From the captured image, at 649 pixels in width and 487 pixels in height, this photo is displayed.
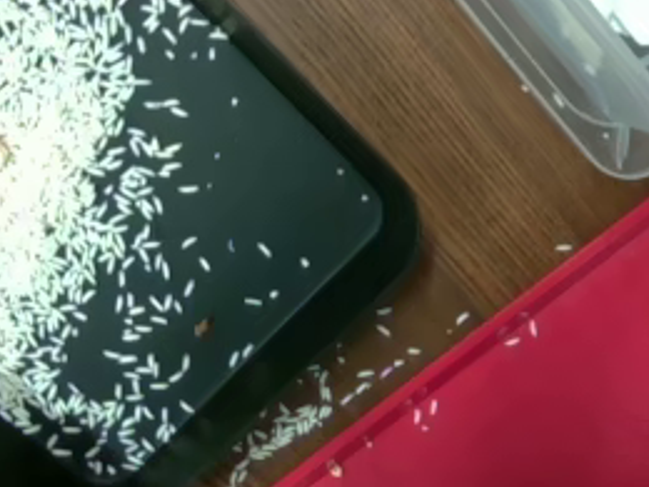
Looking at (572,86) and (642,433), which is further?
(642,433)

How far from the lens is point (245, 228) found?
0.32 m

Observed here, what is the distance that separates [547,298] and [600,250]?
0.096 ft

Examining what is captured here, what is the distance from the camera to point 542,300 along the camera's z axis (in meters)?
0.33

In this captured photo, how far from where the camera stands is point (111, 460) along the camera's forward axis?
341mm

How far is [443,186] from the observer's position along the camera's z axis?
321 millimetres

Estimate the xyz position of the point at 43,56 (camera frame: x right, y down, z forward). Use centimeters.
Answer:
(-9.8, -6.6, 31.0)

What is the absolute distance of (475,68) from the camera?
0.31 meters

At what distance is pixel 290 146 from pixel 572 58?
0.11 meters

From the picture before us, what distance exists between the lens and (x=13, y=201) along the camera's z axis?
0.32m

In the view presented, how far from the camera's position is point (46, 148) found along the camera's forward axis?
1.037 feet

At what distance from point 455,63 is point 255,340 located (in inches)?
5.30

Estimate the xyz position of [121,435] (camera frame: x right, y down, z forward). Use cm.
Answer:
(-8.0, 7.7, 33.9)

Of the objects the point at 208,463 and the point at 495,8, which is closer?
the point at 495,8

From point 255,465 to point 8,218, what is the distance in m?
0.14

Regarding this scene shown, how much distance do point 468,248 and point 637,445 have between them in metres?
0.12

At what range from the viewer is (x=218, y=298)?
12.92 inches

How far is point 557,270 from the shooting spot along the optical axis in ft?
1.06

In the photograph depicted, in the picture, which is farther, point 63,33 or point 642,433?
point 642,433

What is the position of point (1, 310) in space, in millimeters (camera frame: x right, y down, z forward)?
(-120, 26, 328)

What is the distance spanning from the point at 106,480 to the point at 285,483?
72 millimetres
